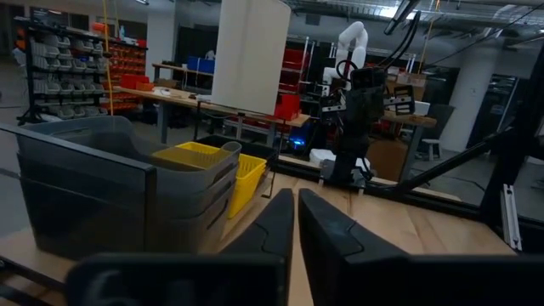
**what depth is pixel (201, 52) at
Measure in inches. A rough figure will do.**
It's about 168 inches away.

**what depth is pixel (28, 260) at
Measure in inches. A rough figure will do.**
It's about 11 inches away.

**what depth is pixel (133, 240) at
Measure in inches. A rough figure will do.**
It's about 9 inches away.

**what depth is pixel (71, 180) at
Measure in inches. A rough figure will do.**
It's about 9 inches away.

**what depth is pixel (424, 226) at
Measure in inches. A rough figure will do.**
It's about 24 inches away.

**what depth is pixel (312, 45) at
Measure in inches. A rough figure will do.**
It's about 178 inches away.

